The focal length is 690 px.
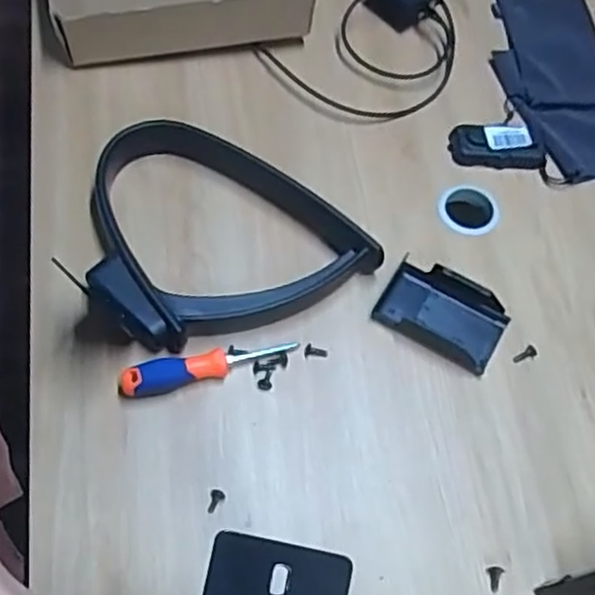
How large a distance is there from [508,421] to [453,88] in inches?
17.50

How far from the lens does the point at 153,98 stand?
0.869 meters

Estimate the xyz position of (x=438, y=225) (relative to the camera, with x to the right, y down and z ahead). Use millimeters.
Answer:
(161, -81, 850)

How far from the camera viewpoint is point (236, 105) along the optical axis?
88.5 centimetres

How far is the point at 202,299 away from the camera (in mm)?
709

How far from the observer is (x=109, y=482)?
2.062 feet

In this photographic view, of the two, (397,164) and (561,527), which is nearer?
(561,527)

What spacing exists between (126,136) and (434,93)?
1.301ft

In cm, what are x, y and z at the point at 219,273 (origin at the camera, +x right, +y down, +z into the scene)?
(-8.9, -2.6, 76.6)

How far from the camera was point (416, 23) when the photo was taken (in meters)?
0.976

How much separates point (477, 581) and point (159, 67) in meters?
0.697

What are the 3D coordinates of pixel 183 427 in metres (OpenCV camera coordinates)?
(-0.114, 0.130, 0.667)

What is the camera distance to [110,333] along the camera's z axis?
2.316 ft

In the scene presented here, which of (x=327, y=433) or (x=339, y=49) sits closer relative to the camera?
(x=327, y=433)

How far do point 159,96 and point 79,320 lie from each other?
325mm

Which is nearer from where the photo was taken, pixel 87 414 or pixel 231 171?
pixel 87 414

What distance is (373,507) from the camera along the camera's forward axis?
25.73 inches

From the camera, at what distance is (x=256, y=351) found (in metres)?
0.714

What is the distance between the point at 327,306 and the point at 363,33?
0.434 metres

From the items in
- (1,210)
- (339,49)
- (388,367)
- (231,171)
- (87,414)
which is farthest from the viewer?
(1,210)

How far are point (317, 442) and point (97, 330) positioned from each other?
257 mm

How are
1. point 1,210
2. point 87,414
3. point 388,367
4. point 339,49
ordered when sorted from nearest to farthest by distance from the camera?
1. point 87,414
2. point 388,367
3. point 339,49
4. point 1,210

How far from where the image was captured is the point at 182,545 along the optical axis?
1.983 ft
